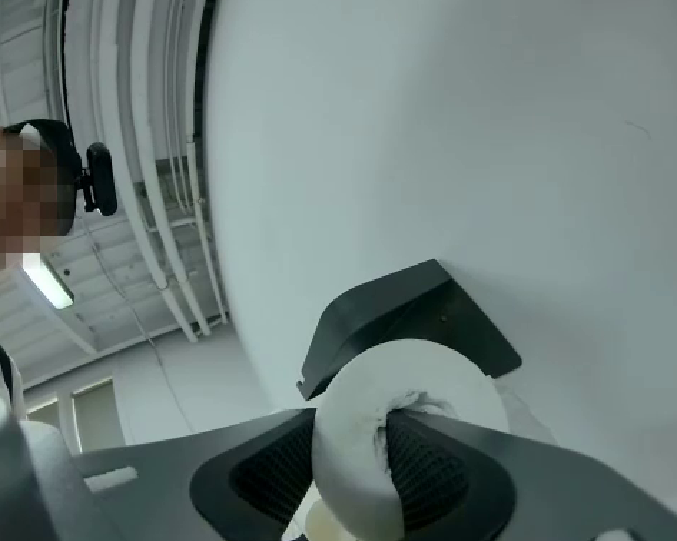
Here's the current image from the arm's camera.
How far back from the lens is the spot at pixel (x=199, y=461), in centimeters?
4.3 cm or so.
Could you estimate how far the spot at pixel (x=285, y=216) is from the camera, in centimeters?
Close to 31.5 cm.
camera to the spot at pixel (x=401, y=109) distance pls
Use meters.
0.127 m.
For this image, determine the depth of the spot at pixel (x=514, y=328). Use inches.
It's roughly 4.1 in from the lens.
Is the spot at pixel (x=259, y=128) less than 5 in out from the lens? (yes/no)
No.
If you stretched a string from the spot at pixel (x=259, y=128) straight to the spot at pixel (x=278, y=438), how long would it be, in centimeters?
I'd say 40.9 cm.
